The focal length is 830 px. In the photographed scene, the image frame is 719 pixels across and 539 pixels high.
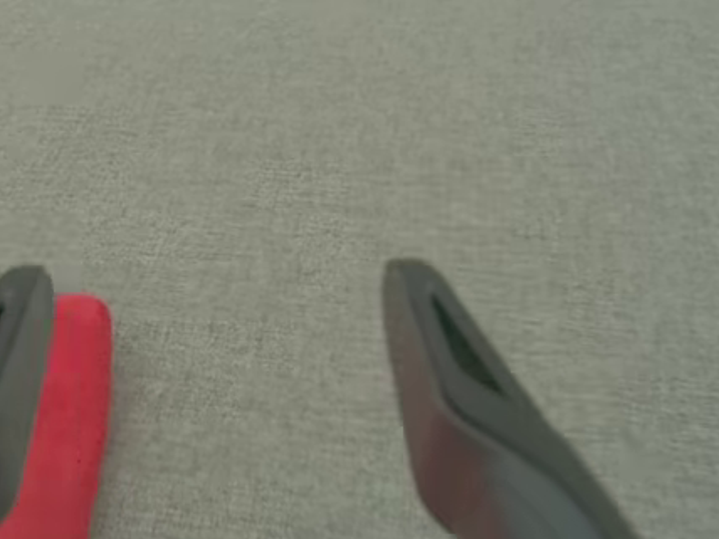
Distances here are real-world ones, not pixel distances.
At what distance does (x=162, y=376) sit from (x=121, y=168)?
0.091m

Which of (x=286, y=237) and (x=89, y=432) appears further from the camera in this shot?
(x=286, y=237)

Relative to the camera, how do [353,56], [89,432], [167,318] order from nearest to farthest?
1. [89,432]
2. [167,318]
3. [353,56]

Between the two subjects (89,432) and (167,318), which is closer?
(89,432)

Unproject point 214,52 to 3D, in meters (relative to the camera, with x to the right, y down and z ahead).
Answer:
(-0.060, -0.090, 0.338)

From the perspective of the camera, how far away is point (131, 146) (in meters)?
0.291

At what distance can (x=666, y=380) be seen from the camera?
235 mm

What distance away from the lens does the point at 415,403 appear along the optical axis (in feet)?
0.324

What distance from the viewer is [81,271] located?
0.822 feet

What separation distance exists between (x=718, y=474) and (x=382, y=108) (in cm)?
15.9

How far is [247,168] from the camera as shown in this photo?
28.4 centimetres

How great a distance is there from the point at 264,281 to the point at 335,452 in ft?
0.193

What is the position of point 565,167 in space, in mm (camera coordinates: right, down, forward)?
(66, -34, 289)

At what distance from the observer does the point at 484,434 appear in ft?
0.290

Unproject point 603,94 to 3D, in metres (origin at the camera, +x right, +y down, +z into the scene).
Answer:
(0.086, -0.063, 0.318)

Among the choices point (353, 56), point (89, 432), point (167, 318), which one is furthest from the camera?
point (353, 56)

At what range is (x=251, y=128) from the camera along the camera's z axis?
29.9cm

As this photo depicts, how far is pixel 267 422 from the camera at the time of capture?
0.220 meters

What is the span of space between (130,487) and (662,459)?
0.426 feet

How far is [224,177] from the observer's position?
0.924 feet

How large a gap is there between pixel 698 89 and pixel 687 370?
0.129m

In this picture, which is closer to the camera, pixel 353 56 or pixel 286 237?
pixel 286 237
